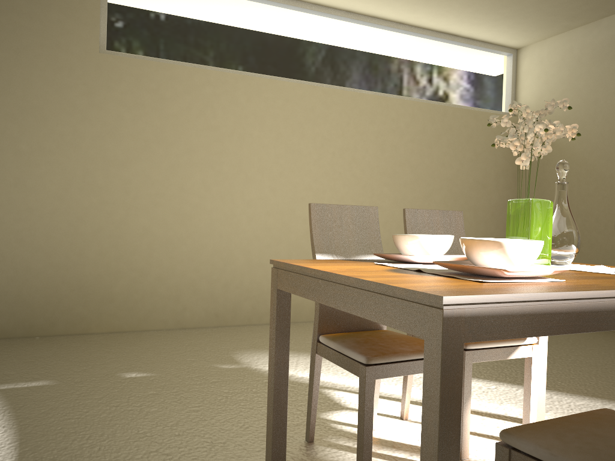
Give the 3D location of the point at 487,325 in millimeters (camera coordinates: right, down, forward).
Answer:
(392, 207, 1158)

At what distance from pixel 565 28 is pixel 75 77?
4695 millimetres

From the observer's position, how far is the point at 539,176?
578 cm

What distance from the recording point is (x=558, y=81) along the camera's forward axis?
559cm

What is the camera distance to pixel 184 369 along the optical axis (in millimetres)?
3294

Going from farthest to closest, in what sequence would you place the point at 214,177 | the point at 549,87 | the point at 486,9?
the point at 549,87
the point at 486,9
the point at 214,177

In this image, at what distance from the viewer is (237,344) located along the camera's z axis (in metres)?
3.99

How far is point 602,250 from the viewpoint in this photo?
16.7 feet

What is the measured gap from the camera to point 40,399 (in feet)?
8.79

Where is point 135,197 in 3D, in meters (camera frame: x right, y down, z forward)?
(-1.39, -0.26, 4.30)

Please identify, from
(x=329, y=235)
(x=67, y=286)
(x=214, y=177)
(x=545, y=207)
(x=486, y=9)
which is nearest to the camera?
(x=545, y=207)

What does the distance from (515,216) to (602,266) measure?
0.50 m

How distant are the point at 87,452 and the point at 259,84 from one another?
11.2 feet

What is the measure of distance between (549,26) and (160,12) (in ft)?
12.5

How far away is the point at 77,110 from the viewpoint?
13.5ft

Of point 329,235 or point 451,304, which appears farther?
point 329,235

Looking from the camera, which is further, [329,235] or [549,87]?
[549,87]

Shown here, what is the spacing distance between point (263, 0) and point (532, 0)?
2422 millimetres

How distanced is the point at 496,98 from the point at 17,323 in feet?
17.2

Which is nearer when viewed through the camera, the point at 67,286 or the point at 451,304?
the point at 451,304

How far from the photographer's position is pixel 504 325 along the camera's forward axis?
118cm

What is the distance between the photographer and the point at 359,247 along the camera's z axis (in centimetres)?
235

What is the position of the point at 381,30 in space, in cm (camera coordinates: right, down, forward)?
(74, -202, 536)
